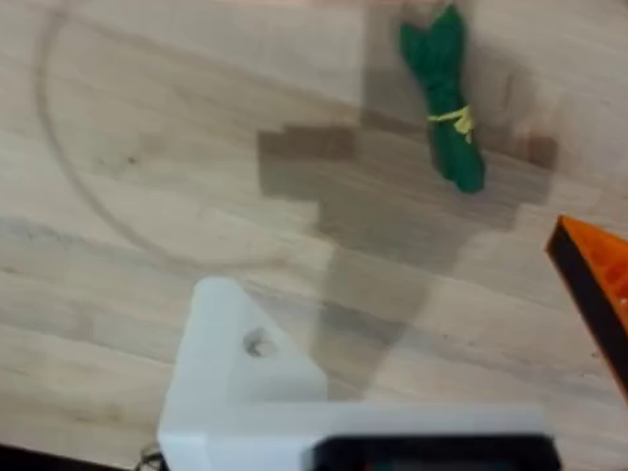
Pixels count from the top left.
range to point column 138, row 66 (metres): 0.29
est. distance point column 138, row 66 to point column 315, row 131 (metres): 0.11
viewer distance to point column 85, row 43 (metres): 0.28
d(point column 510, row 352, point column 199, row 216) (metres): 0.24
depth at point column 11, row 230 (metres): 0.32
